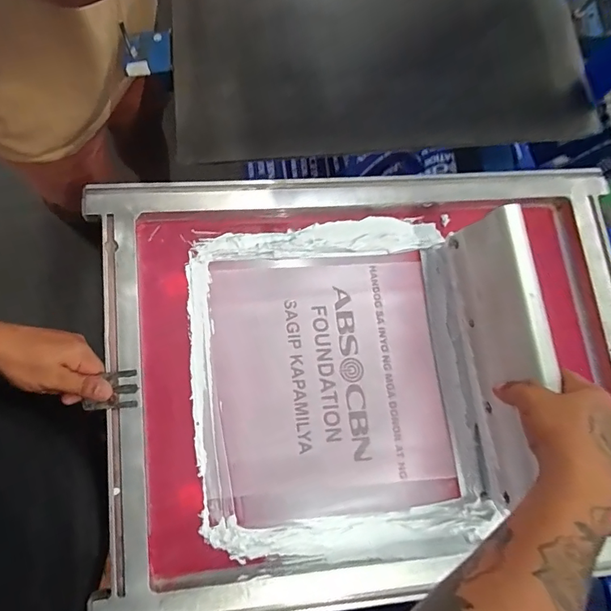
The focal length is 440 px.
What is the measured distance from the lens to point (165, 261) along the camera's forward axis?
0.527m

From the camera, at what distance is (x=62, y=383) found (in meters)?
0.415

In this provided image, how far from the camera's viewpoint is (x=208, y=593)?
1.481 ft

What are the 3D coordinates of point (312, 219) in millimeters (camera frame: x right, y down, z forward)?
(3, -110, 574)

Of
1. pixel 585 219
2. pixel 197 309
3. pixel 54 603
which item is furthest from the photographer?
pixel 585 219

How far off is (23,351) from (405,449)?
43.8 centimetres

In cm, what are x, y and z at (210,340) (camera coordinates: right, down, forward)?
(-11.7, 4.1, 52.0)

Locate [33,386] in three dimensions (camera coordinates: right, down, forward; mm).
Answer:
(-270, 80, 402)

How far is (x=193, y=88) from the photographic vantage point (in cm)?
64.8

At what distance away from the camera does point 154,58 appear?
653 mm

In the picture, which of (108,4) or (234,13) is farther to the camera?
(234,13)

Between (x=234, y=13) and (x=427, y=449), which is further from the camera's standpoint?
(x=234, y=13)

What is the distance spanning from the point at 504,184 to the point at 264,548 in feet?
1.780

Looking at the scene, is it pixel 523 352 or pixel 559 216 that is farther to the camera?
pixel 559 216

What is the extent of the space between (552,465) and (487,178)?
38.7 centimetres

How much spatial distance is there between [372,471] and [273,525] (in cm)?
12.9

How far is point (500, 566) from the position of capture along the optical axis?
322 mm

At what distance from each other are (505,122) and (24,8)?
667mm

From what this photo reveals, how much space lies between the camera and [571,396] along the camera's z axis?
42.1 cm

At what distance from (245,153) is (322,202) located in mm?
156

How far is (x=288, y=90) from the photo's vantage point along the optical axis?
0.667 m

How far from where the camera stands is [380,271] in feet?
1.930

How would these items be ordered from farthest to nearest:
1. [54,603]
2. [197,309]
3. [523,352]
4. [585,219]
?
1. [585,219]
2. [197,309]
3. [523,352]
4. [54,603]
